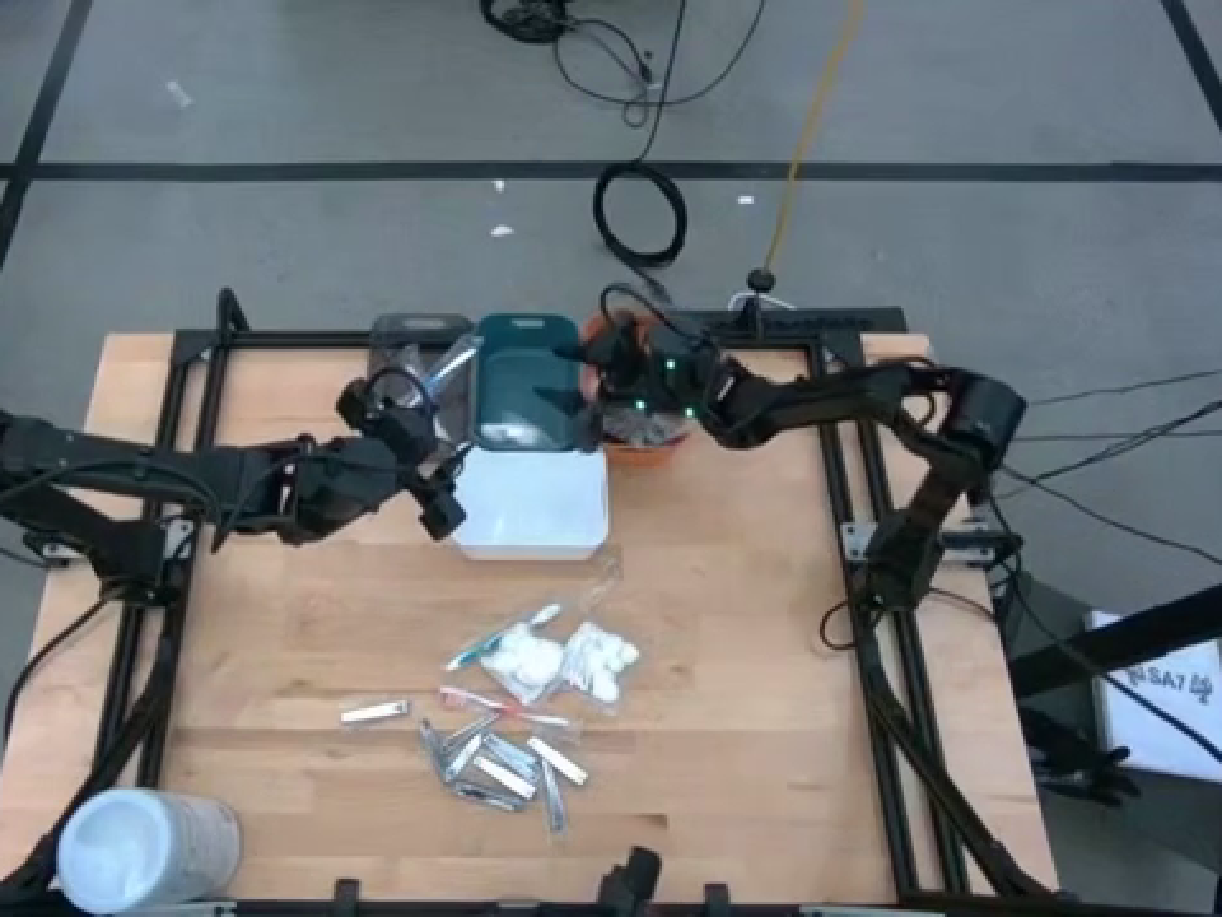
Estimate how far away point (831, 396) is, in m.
0.766
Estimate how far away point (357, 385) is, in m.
0.814
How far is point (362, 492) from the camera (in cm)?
68.7
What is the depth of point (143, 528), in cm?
90.3
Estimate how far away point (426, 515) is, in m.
0.817
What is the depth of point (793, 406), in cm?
81.0
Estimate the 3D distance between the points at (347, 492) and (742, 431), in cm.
44.0
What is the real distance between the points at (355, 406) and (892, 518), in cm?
60.9
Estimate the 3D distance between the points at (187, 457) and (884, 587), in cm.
75.6
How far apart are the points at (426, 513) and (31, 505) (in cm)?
37.3
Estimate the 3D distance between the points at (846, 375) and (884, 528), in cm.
23.3
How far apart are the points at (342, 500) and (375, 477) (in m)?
0.034
